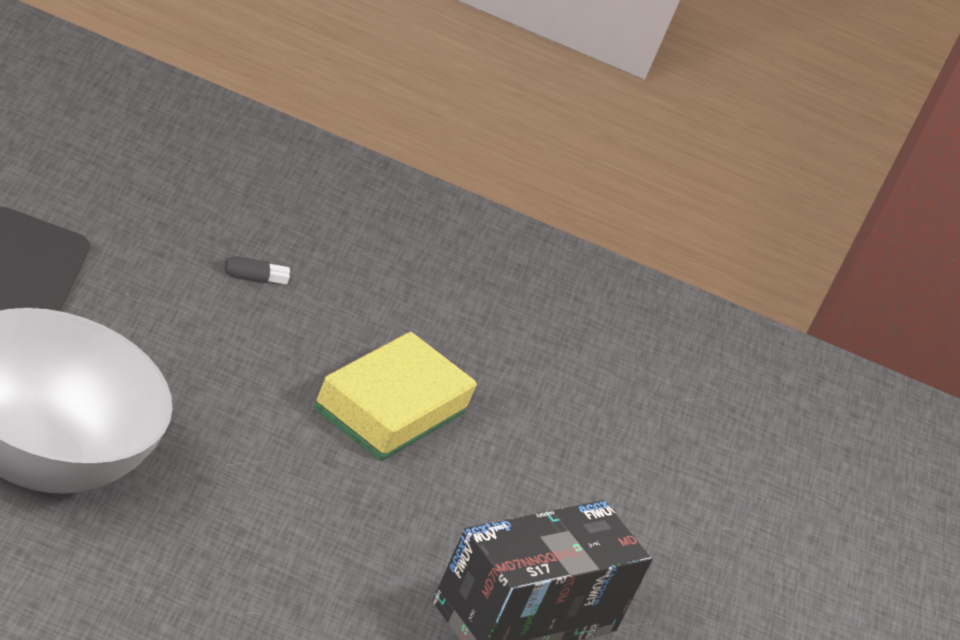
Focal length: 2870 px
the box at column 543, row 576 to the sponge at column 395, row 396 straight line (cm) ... 22
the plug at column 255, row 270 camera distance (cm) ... 206
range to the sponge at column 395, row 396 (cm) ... 197
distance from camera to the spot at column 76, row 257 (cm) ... 200
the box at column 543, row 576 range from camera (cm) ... 181
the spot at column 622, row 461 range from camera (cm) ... 204
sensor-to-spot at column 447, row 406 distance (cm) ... 199
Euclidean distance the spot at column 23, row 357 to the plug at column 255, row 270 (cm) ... 24
